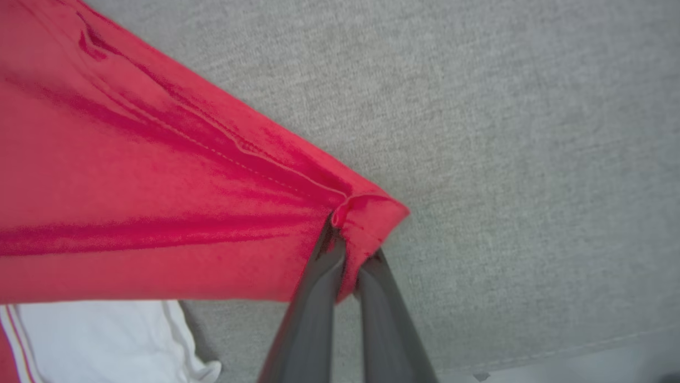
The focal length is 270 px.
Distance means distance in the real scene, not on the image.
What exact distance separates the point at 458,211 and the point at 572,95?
0.064 metres

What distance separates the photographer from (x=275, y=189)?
0.401 feet

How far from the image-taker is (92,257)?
13.4 cm

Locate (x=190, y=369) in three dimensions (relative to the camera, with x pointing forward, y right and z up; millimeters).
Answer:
(137, -77, -92)

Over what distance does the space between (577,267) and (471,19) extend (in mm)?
114

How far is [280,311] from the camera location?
0.132 metres

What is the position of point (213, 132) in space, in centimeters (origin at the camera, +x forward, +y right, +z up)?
(12.1, -5.6, 2.6)

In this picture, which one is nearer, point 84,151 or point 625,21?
point 625,21

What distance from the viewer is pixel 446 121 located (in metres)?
0.113

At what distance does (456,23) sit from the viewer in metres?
0.109

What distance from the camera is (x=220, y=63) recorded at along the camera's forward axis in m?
0.118

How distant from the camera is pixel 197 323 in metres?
0.137

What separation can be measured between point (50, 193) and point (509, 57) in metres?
0.227

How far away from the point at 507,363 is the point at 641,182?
0.096m

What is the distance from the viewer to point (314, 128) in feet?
0.382

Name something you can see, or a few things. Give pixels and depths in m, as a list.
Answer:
- cushion [537,132]: 0.111 m
- shirt [120,188]: 0.129 m
